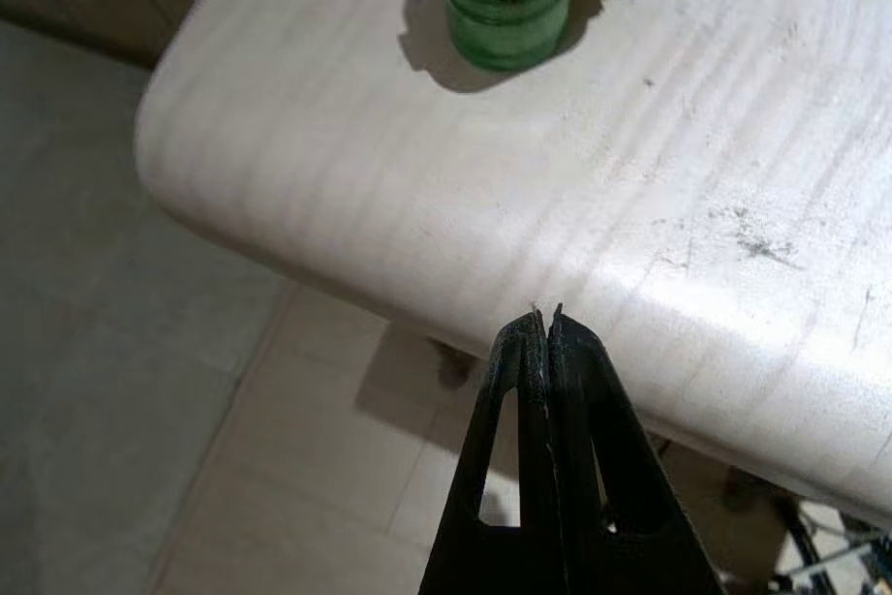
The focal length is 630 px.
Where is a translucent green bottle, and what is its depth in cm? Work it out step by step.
Location: (504, 30)
Edge pixels: (451, 35), (560, 35)
Size in the image = 560 − 451 = 109 px
Actual size ≈ 3.9 cm
Distance = focal length × actual size ÷ size in the image = 630 × 3.9 ÷ 109 = 22.5 cm
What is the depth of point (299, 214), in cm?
23.8
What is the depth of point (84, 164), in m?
1.15
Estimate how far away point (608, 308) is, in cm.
21.8
